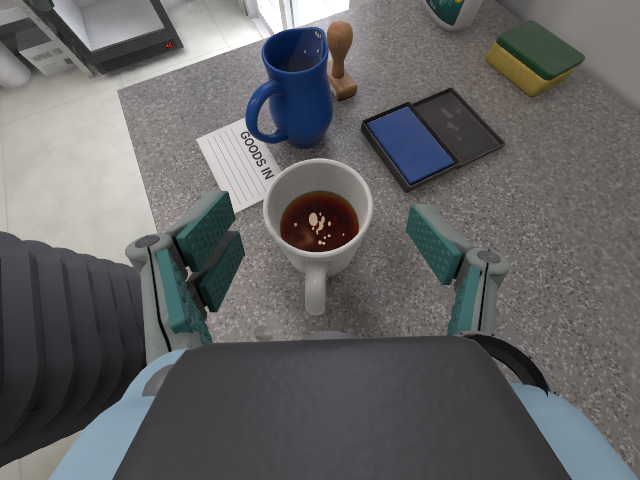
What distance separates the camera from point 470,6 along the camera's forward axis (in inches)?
12.91

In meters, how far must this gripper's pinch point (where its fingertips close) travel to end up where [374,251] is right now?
0.134

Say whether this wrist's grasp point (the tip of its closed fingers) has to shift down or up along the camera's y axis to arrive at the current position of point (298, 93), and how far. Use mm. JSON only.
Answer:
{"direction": "up", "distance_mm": 134}

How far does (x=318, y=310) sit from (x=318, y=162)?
11.2cm

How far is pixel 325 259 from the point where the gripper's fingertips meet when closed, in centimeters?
3.4

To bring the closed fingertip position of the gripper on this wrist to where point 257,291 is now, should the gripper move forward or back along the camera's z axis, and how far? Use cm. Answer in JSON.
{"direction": "forward", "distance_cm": 10.8}

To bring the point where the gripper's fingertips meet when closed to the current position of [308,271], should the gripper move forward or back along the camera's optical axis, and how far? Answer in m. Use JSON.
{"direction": "forward", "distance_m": 0.028}

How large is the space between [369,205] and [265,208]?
74 millimetres

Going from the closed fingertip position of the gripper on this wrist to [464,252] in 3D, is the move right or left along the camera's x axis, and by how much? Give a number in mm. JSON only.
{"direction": "right", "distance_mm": 60}

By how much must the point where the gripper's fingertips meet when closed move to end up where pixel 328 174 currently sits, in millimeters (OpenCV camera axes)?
(6, -47, 58)

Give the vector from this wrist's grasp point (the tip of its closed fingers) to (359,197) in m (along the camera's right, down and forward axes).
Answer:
(0.030, -0.027, 0.052)

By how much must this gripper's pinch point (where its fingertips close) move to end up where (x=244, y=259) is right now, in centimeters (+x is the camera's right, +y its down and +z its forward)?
(-8.4, 2.8, 12.0)

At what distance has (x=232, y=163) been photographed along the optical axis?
0.954ft

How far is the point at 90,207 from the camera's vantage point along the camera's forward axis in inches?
51.80

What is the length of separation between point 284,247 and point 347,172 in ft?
0.249

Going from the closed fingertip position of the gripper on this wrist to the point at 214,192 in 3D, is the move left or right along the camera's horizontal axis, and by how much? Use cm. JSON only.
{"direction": "left", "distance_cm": 5.7}

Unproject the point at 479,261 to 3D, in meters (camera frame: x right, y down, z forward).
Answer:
(0.061, 0.008, 0.088)

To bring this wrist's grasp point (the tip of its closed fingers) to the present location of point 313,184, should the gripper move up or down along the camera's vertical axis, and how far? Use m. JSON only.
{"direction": "up", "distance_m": 0.043}

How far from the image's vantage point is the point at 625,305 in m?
0.228

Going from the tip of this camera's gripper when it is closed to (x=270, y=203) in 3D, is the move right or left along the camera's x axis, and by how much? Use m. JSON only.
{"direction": "left", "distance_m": 0.039}
